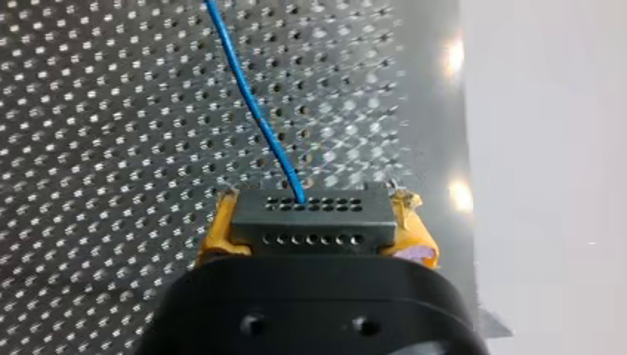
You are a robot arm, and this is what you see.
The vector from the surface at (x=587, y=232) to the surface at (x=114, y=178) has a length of 41.6 cm.
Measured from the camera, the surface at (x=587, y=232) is 38.8 cm away.
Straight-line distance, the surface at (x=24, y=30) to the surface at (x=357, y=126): 30.1 cm.
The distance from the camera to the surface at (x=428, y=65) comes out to 37.7 cm.
